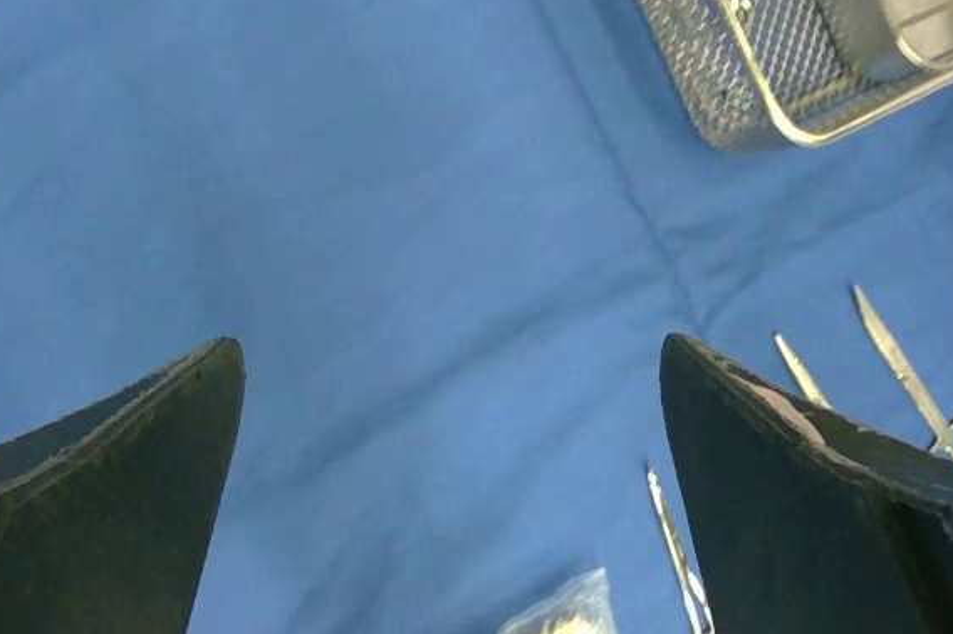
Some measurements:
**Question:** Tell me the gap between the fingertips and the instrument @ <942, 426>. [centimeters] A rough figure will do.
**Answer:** 41 centimeters

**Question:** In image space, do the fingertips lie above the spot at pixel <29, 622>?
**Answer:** yes

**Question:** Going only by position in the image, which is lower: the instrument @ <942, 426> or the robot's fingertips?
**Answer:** the instrument @ <942, 426>

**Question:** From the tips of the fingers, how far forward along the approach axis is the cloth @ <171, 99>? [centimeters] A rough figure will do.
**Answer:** 19 centimeters

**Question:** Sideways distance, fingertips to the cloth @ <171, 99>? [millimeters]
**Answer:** 127 millimeters left

